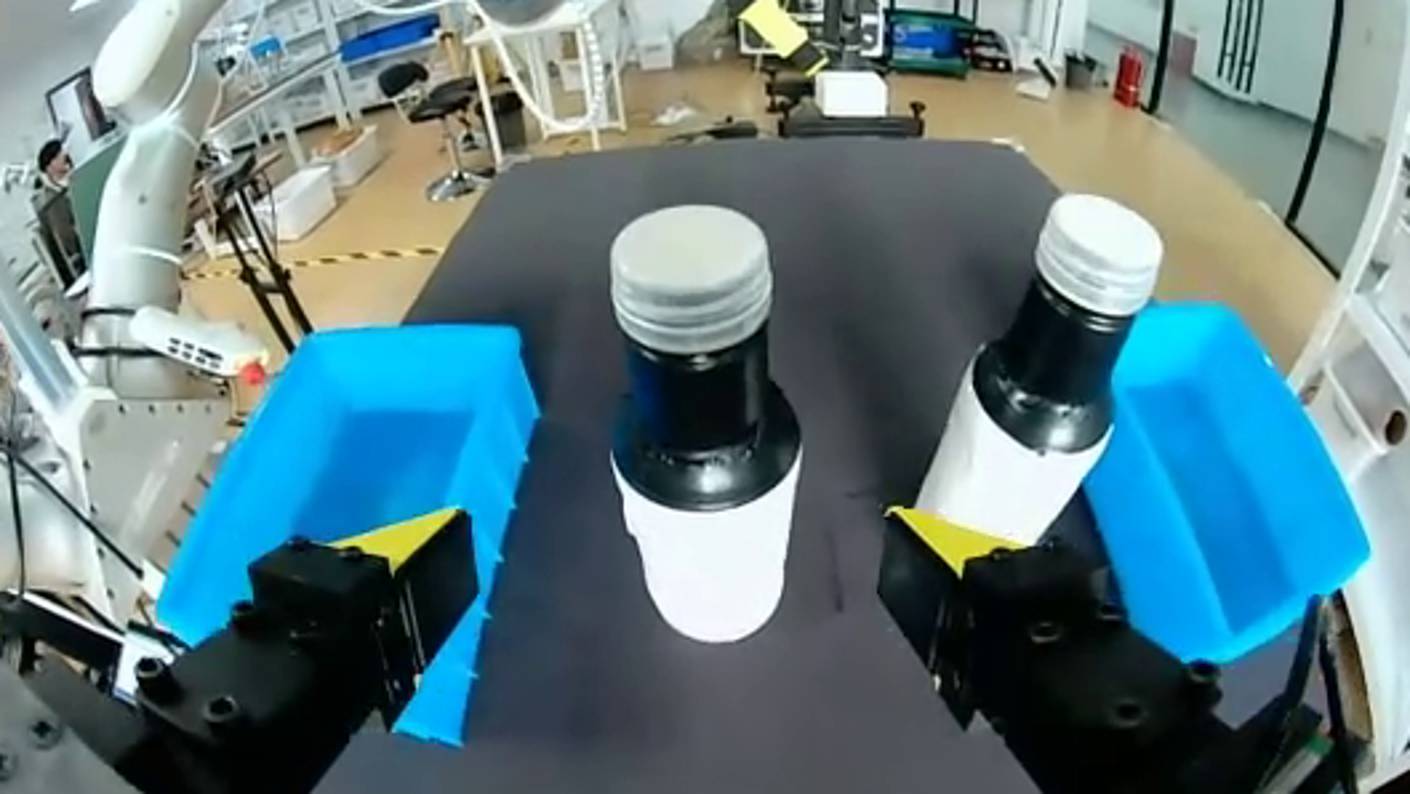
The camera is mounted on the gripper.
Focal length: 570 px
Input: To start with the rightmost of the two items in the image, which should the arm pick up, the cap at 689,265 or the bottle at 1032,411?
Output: the bottle
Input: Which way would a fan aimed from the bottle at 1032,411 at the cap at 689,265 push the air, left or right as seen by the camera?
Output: left
